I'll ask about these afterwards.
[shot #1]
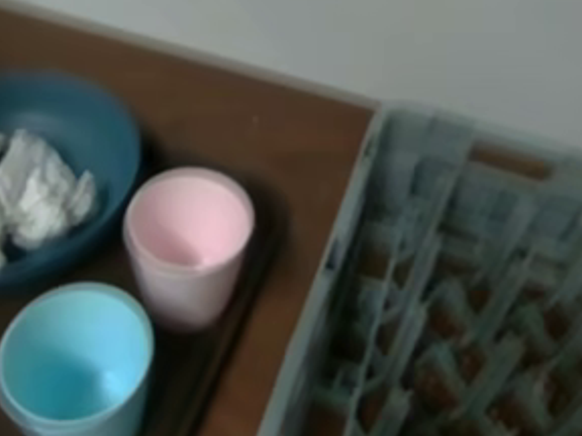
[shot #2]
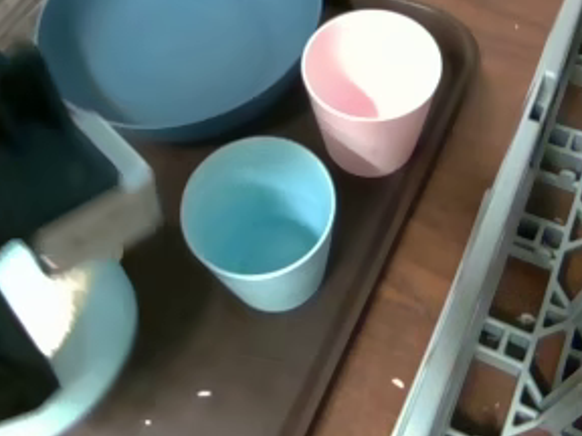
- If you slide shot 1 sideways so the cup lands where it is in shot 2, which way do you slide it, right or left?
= right
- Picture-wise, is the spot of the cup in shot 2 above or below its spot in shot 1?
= above
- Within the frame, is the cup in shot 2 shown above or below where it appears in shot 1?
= above
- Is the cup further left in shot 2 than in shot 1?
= no
